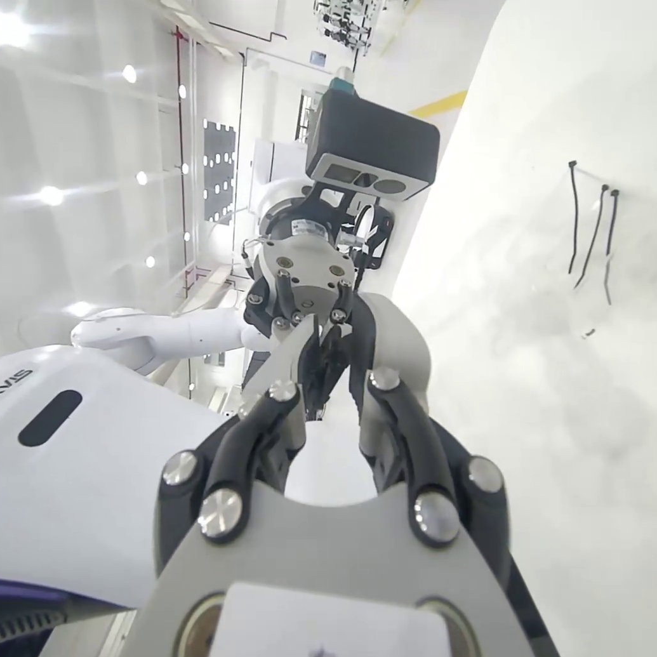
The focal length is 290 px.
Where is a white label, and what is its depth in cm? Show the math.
Position in the image: (268, 629)
Edges: (218, 626), (445, 626)
Size in the image = 445 − 218 = 227 px
Physical size ≈ 3.7 cm
Distance = focal length × physical size / size in the image = 290 × 3.7 / 227 = 4.7 cm
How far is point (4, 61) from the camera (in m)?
3.314
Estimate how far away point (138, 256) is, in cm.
585.4
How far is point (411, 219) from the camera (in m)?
2.513
